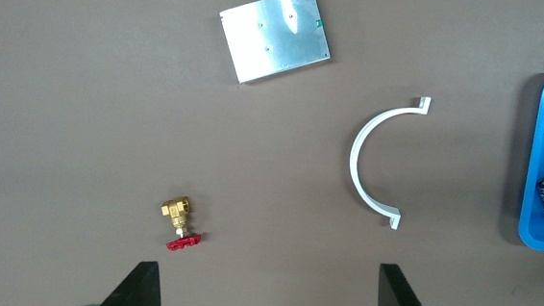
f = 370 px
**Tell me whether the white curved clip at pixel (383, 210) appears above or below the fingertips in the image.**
above

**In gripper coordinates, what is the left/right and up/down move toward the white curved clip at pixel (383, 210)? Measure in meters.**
right: 0.145 meters, down: 0.071 meters

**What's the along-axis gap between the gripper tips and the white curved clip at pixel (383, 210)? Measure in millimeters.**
about 380 millimeters

